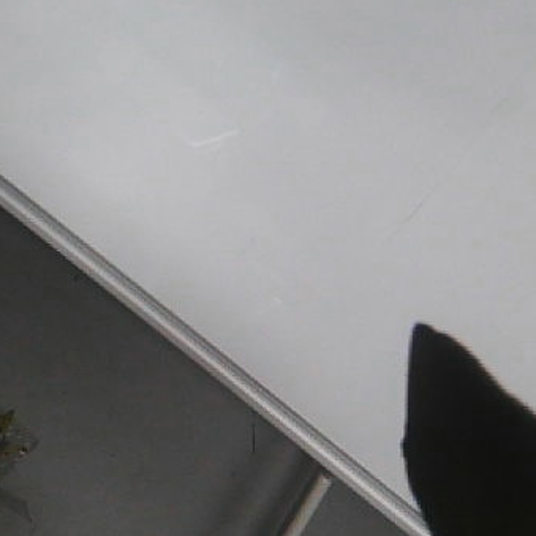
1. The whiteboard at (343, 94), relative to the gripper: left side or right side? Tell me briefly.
Right, judging by the image.
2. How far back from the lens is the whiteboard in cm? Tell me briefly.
Looks like 35.2 cm.
